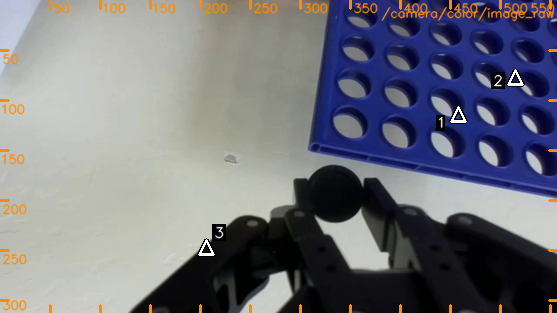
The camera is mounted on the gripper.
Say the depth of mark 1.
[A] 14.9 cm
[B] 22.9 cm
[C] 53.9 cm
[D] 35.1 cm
[B]
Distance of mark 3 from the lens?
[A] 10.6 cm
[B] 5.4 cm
[A]
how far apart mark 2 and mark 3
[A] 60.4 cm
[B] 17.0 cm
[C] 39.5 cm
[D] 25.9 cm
[D]
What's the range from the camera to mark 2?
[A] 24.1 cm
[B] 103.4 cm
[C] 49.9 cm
[A]
